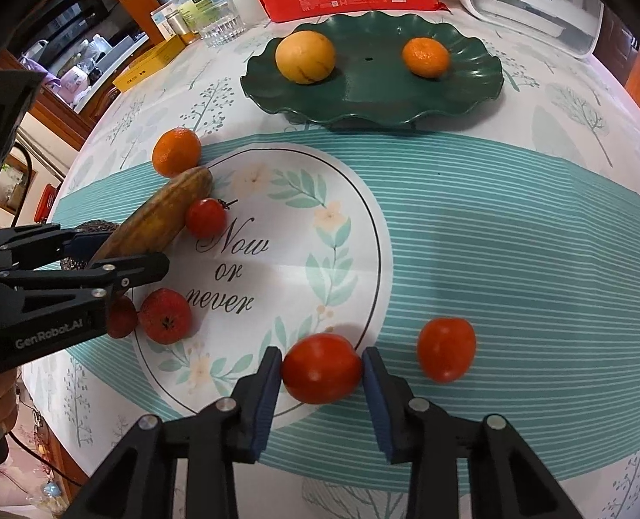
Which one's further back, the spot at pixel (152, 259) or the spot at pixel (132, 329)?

the spot at pixel (132, 329)

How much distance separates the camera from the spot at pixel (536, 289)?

around 4.5 inches

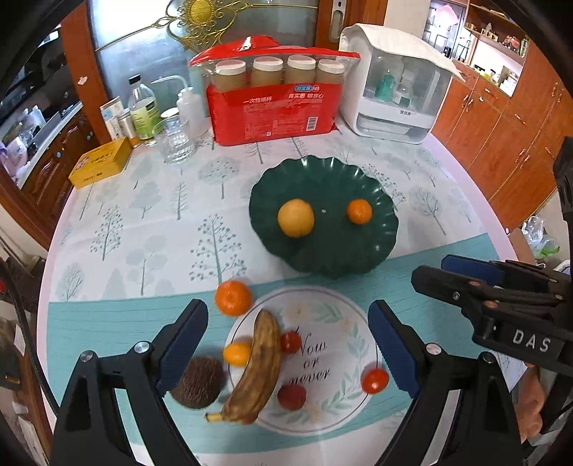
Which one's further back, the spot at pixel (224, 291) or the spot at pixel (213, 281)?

the spot at pixel (213, 281)

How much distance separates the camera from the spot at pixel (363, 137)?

around 19.6 inches

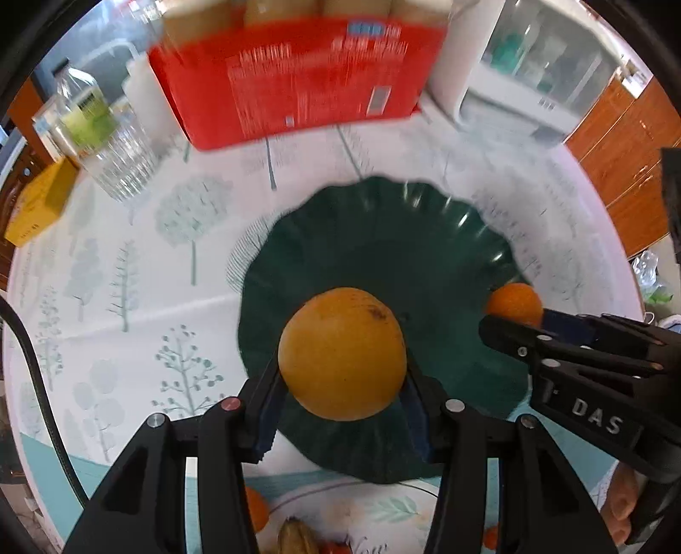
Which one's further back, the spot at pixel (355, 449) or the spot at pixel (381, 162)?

the spot at pixel (381, 162)

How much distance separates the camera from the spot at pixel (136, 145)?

around 7.6 inches

